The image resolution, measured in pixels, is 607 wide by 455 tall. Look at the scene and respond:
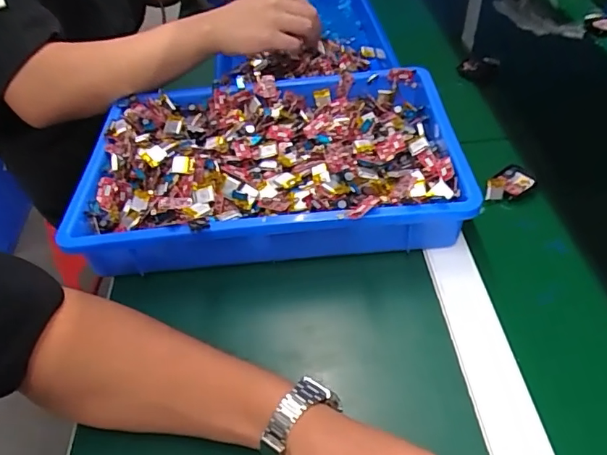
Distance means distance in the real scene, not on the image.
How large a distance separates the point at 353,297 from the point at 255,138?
20.6 cm

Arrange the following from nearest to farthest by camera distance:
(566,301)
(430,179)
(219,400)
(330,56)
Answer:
(219,400) → (566,301) → (430,179) → (330,56)

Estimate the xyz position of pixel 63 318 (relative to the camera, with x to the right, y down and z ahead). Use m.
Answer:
(-0.171, 0.065, 0.360)

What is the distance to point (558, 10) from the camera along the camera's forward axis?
1.012m

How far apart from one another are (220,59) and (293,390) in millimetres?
542

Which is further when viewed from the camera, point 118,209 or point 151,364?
point 118,209

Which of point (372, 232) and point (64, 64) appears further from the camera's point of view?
point (64, 64)

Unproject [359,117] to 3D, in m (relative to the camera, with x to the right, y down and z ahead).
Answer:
(0.060, -0.118, 0.540)

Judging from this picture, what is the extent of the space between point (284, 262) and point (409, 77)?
0.269 meters

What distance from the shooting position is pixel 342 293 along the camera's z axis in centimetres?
44.5

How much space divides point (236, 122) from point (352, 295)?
0.245 m

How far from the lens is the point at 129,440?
0.365 metres

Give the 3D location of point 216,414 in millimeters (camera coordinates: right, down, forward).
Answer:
(-56, 121, 326)

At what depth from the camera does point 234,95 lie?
0.583 meters

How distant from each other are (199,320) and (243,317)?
3.9 cm

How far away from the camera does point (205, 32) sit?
0.577 metres

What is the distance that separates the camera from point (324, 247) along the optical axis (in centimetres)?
45.6

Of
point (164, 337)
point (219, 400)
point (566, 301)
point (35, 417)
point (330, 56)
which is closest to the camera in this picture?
point (219, 400)

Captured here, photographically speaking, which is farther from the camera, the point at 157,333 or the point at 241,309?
the point at 241,309

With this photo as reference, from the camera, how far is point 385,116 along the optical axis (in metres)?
0.547

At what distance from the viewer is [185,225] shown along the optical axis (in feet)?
1.393

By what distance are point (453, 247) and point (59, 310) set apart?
33.4cm

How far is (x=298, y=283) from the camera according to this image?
0.459 meters
